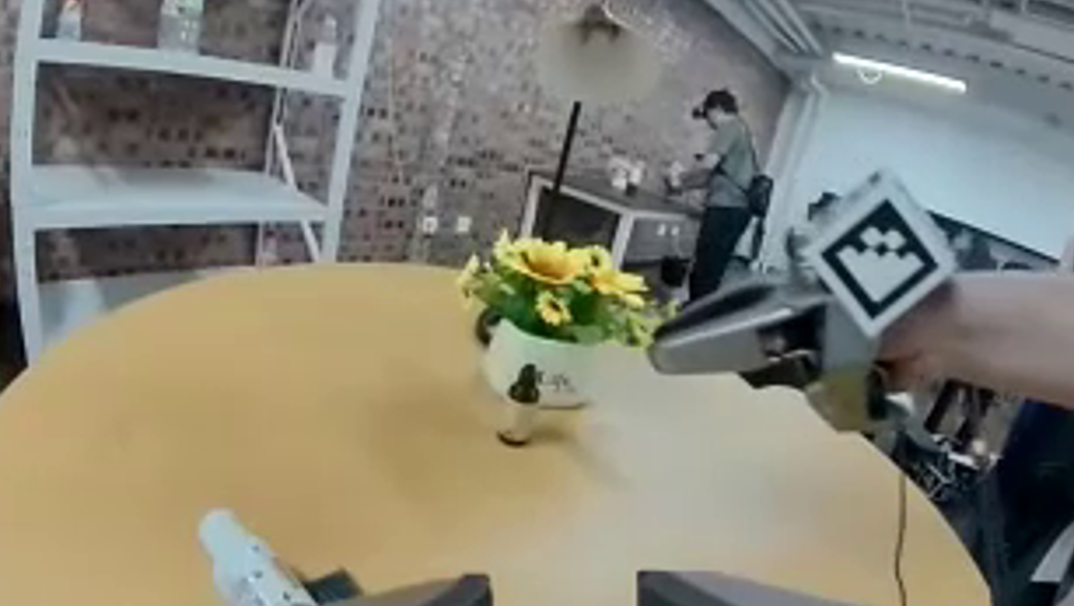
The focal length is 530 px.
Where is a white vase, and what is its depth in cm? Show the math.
Pixel: (561, 366)
Endpoints: (484, 352), (592, 382)
Size in pixels = √((592 - 484)² + (382 - 352)²) = 112 px
Actual size ≈ 12.5 cm
Depth = focal length · actual size / size in pixels = 530 · 12.5 / 112 = 59.2 cm
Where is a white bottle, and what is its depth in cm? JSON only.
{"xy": [257, 590], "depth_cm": 24.4}
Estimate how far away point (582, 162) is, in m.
3.666
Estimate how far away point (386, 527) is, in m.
0.361
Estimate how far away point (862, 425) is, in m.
0.317
